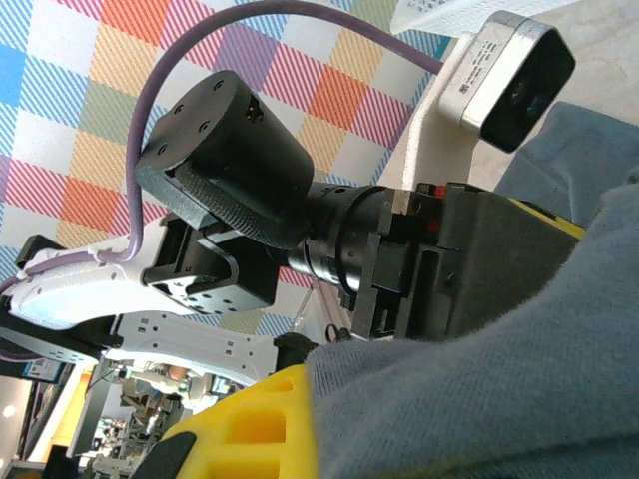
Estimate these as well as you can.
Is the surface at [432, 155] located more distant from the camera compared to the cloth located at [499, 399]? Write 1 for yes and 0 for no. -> 1
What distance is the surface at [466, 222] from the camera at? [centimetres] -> around 12.5 centimetres
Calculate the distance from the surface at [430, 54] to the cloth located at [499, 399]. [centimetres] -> around 75.8 centimetres
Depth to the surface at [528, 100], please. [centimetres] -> around 15.7 centimetres
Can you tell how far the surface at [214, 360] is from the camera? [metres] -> around 0.472 metres
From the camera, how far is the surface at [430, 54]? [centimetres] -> around 69.7 centimetres
